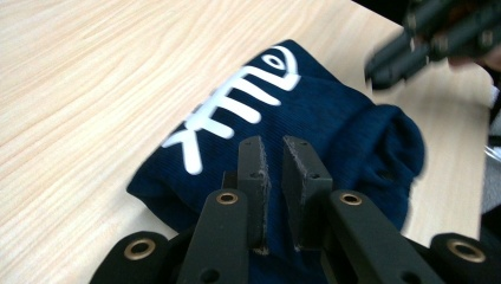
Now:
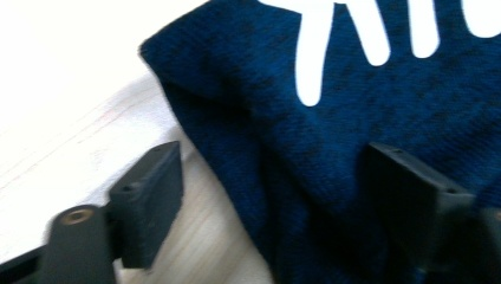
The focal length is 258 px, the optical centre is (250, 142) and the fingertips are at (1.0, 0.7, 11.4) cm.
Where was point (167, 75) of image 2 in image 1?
[140, 193]
